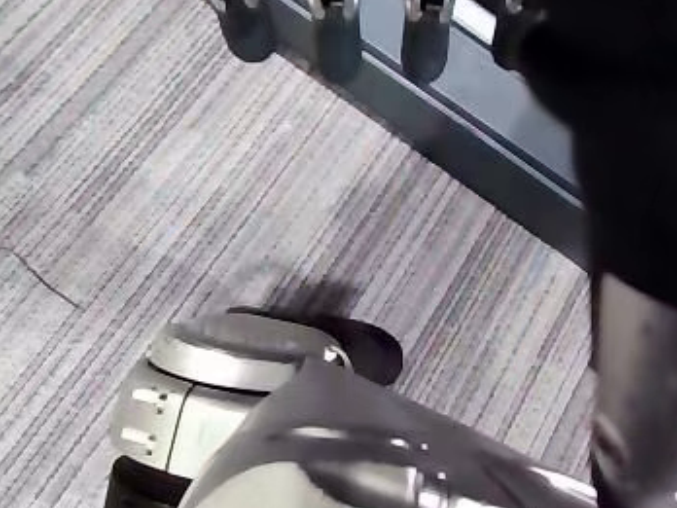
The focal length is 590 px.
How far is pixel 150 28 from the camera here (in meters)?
0.617

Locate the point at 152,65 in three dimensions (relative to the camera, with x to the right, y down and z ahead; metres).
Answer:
(-0.188, -0.194, 0.612)

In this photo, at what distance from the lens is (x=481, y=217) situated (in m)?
0.622

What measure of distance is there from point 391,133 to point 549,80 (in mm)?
573

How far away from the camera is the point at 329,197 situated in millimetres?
609

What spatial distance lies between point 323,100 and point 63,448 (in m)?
0.407

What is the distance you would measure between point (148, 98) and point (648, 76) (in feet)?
2.000

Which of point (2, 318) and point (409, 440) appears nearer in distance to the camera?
point (409, 440)

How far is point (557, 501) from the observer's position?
124mm

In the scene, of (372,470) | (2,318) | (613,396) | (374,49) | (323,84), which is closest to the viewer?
(613,396)

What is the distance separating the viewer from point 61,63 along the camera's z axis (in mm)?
603

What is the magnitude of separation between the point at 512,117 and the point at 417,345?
0.801ft

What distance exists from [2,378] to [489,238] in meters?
0.475

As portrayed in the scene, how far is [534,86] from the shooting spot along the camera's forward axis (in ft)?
0.224

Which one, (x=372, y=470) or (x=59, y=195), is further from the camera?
(x=59, y=195)

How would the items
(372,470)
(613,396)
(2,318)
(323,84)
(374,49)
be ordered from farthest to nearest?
(323,84) → (2,318) → (374,49) → (372,470) → (613,396)

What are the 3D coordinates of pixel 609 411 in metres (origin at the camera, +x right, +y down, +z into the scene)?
(0.042, 0.024, 0.088)

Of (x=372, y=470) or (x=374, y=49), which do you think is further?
(x=374, y=49)

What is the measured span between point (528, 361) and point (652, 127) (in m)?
0.582

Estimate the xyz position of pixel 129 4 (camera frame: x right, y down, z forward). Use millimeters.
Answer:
(-215, -259, 619)

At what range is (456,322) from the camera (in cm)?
60.1

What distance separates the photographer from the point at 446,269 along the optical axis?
0.609m

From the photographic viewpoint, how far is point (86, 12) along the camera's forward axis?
613mm
